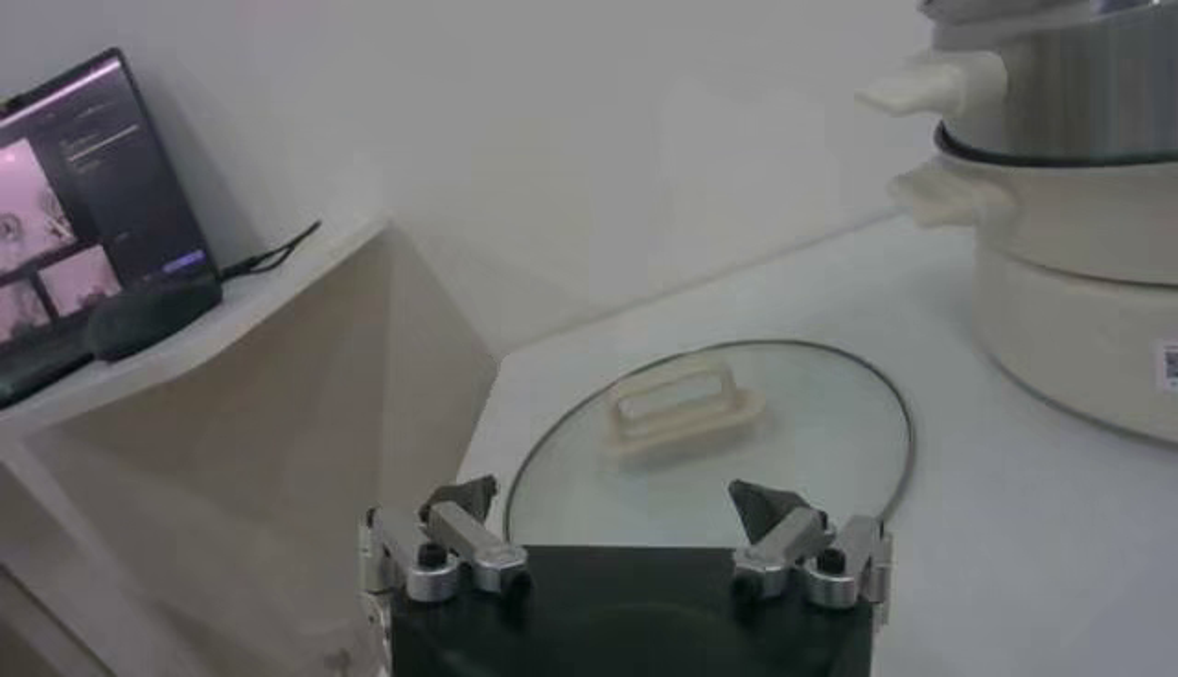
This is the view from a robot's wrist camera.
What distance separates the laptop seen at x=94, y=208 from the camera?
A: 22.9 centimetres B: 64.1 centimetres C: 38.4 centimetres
B
